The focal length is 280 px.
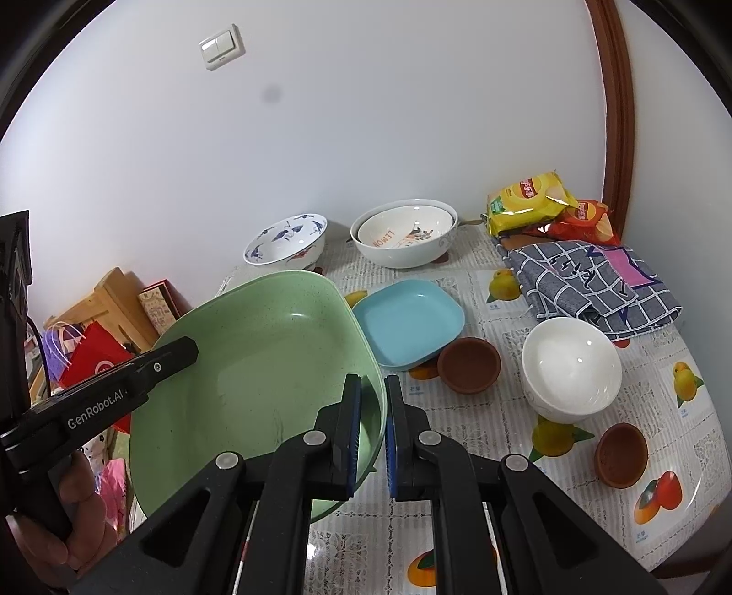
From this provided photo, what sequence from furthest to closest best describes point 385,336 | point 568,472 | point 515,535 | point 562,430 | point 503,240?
point 503,240 > point 385,336 > point 562,430 > point 568,472 > point 515,535

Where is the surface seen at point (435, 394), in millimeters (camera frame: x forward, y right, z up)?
(311, 74, -96)

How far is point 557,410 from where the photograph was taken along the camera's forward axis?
20.3 cm

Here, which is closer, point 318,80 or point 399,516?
point 399,516

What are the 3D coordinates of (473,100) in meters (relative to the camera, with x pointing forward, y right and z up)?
(0.404, 0.195, 0.406)

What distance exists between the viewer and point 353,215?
59.1cm

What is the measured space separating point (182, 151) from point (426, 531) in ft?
2.646

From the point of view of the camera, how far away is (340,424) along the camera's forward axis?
0.273ft

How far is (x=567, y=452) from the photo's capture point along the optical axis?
0.216 meters

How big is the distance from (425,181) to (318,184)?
22.4 centimetres

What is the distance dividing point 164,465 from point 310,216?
544 millimetres

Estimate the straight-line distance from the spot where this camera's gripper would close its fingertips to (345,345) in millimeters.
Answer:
26

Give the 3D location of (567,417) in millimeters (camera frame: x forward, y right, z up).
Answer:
(202, 181, -97)

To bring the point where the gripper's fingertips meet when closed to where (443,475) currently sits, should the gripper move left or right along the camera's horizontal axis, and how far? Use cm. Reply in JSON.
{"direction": "right", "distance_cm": 1.7}

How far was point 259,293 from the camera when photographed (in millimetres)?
168

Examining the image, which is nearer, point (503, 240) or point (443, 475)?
point (443, 475)

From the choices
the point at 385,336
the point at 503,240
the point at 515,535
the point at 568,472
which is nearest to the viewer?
the point at 515,535

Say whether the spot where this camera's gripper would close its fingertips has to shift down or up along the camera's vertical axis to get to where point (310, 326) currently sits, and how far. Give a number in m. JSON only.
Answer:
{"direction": "up", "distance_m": 0.028}

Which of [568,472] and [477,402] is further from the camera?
[477,402]

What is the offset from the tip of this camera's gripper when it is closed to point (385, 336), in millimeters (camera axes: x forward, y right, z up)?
(255, 18, 3)

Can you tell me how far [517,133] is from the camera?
0.435m

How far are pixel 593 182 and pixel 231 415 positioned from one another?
79.1cm

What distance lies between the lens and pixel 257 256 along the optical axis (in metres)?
0.546

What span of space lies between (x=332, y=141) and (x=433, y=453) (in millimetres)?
566

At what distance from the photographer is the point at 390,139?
0.477 m

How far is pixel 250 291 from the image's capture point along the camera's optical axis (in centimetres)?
16.7

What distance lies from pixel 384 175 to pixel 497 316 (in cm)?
36.0
